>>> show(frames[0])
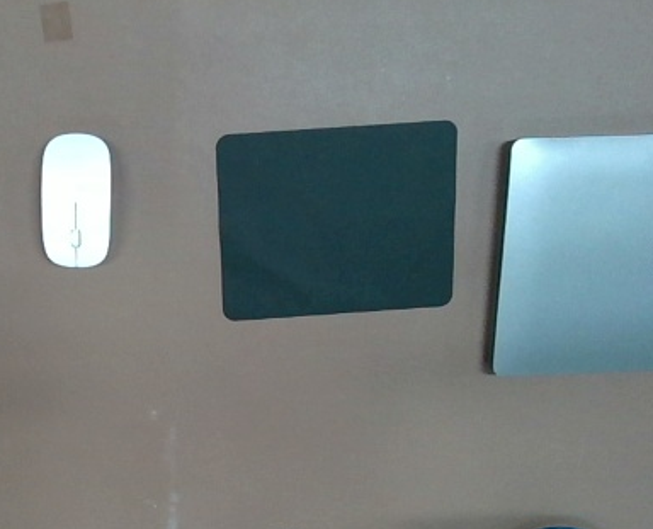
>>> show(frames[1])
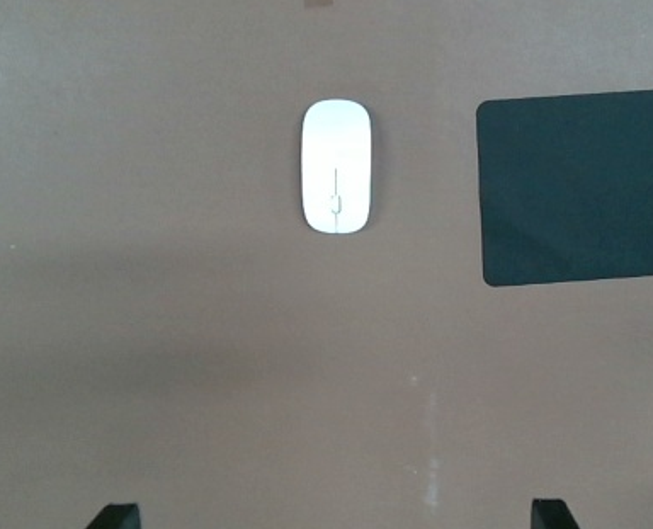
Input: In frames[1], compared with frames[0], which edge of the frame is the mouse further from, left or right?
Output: left
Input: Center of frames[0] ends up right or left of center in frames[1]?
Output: right
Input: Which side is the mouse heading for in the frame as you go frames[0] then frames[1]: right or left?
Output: right
